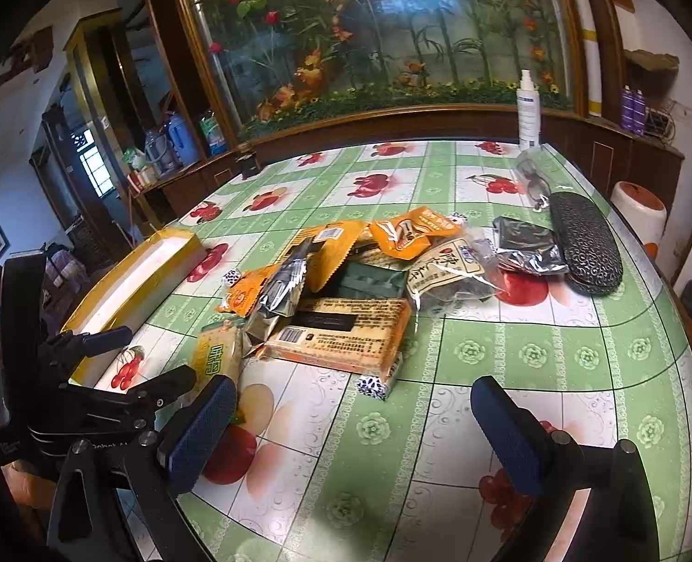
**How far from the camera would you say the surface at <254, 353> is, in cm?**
23.7 centimeters

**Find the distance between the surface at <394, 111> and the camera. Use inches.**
42.2 inches

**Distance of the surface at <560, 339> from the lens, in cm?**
16.9 centimeters

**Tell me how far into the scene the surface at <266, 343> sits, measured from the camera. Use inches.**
8.6 inches

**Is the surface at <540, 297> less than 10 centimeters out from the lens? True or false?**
false

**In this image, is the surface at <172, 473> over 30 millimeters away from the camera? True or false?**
true

